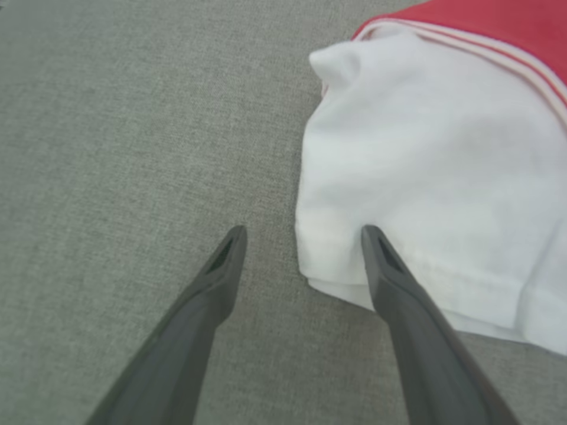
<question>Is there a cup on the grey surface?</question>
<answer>No, there is no cup in view.</answer>
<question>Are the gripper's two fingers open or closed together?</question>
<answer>The two fingers are open, with a gap between them.</answer>
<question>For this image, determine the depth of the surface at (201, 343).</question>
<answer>0.070 meters</answer>
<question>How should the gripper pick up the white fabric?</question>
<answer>Pinch a raised fold or edge of the fabric between the fingers and lift it gently.</answer>
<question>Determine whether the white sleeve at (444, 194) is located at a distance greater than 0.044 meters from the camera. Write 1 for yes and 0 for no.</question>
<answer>1</answer>
